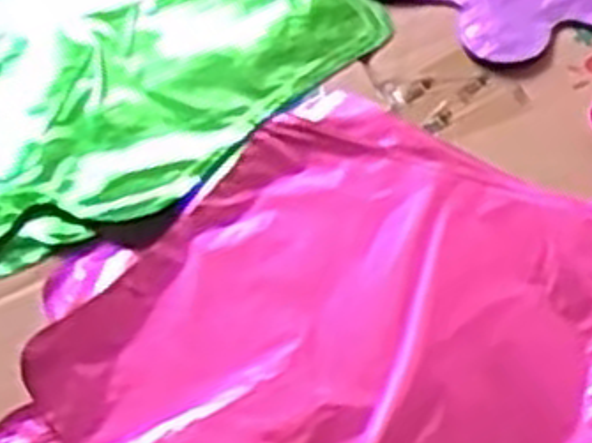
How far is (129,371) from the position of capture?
0.51 m

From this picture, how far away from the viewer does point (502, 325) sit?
50.4cm

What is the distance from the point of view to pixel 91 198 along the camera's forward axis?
568mm

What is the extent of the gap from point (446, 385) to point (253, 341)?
3.24 inches

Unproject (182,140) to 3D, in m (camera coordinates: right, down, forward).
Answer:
(-0.050, -0.037, 0.573)

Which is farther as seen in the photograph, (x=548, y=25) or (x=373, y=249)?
(x=548, y=25)

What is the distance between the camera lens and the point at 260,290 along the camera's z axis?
0.53 meters

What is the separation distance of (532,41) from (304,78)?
11.4 centimetres

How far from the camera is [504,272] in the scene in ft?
1.70

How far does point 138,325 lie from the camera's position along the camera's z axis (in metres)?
0.53

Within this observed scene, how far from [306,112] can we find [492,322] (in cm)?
14.0

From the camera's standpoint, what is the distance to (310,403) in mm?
497

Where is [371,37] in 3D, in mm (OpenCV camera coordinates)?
(37, -92, 608)

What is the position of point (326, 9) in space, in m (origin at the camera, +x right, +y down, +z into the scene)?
(0.015, -0.106, 0.614)

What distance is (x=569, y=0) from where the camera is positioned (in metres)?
0.61

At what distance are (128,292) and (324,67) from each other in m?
0.14

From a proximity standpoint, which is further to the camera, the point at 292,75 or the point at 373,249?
the point at 292,75

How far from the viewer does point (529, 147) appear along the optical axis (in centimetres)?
55.9

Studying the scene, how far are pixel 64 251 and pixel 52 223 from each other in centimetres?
1.5

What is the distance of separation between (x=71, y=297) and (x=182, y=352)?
5.7 cm

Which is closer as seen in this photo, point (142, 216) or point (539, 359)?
point (539, 359)
